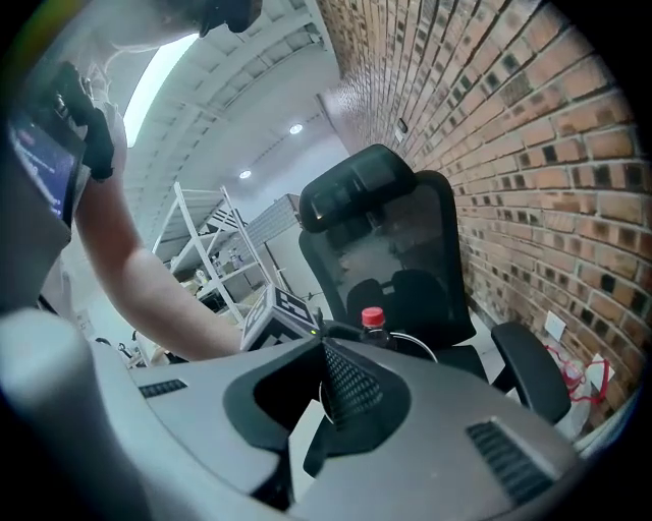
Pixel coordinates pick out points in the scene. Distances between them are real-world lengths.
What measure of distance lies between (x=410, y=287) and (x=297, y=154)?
5.034 meters

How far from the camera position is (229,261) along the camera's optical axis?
1.463 m

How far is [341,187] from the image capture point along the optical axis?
41.2cm

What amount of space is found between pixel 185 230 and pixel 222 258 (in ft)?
2.037

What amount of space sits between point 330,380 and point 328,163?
4.885m

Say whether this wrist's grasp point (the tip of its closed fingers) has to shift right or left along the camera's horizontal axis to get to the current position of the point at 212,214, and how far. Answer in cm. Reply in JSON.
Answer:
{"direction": "left", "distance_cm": 140.8}

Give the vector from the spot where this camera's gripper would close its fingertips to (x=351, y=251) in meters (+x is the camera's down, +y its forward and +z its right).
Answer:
(-0.078, 0.363, 0.094)

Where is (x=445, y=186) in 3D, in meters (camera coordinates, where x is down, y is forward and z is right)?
(-0.188, 0.311, 0.312)

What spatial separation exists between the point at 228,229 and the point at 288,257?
141.5cm

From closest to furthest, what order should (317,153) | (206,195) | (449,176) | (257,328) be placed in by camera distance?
(257,328) → (449,176) → (206,195) → (317,153)

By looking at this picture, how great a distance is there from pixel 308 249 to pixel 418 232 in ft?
1.166

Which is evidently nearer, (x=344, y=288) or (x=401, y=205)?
(x=401, y=205)

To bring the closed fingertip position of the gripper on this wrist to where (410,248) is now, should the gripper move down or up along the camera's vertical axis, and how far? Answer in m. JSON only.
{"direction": "up", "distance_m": 0.083}

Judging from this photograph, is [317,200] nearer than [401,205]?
No

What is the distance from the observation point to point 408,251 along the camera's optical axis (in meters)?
0.394

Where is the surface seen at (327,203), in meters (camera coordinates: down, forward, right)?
(-0.169, 0.440, 0.011)

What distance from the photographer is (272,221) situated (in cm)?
265.8

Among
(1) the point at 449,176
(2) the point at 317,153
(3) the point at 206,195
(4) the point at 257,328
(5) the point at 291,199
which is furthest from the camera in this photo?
(2) the point at 317,153

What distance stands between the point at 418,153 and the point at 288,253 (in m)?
2.388

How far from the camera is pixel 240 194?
4.526m

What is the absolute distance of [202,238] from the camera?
1.110 m

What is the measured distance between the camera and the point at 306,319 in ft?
0.523

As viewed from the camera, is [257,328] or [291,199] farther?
[291,199]

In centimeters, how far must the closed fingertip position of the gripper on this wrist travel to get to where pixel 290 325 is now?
3.9

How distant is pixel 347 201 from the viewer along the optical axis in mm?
419

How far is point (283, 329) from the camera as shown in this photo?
13.6 cm

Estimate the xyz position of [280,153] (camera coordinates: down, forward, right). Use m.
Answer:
(-3.321, 4.125, -1.343)
